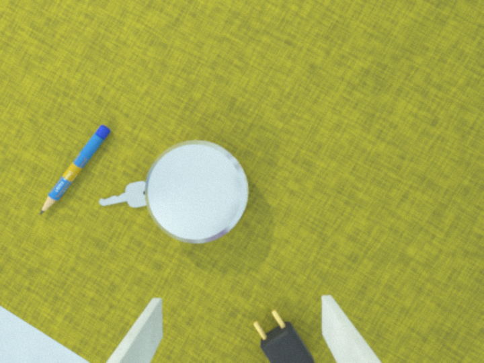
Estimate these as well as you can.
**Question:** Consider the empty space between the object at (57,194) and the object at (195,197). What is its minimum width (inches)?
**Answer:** 2.3

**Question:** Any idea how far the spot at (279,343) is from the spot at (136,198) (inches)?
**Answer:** 7.0

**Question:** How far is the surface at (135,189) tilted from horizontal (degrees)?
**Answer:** 0

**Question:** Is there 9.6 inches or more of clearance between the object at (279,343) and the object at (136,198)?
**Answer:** no

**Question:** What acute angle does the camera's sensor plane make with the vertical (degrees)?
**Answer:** 86

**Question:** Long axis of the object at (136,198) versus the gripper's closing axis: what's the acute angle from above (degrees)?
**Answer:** 11

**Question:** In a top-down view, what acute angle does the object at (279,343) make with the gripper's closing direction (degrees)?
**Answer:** 58

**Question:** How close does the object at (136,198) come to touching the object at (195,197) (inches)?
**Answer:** 0.2

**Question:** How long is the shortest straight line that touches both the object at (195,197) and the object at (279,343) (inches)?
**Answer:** 3.2

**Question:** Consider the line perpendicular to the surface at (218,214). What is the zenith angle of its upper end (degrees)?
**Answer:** 0

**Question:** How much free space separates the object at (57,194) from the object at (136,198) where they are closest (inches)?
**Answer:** 1.2

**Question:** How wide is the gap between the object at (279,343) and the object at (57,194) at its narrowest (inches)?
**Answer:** 8.3

